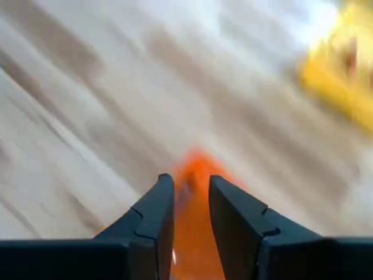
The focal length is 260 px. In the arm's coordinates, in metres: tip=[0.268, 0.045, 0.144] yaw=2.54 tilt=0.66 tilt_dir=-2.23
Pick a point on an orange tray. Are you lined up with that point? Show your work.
Orange tray: at (191, 206)
Where the gripper would land if it went straight down: (174, 206)
Offset right in the picture ~ 0.018 m
Offset up in the picture ~ 0.000 m
Picture right, in the arm's axes = (cos(yaw), sin(yaw)) = (cos(2.54), sin(2.54)) = (-0.824, 0.566)
Picture up, in the arm's axes = (-sin(yaw), cos(yaw)) = (-0.566, -0.824)
Move = offset right * picture right + offset up * picture up = 0.018 * (-0.824, 0.566) + 0.000 * (-0.566, -0.824) = (-0.015, 0.010) m
Goal = tip + move = (0.268, 0.045) + (-0.015, 0.010) = (0.253, 0.055) m
Length of the move = sqrt((-0.015)**2 + 0.010**2) = 0.018 m
Lined up (within 0.02 m)? 0.018 < 0.02, so yes
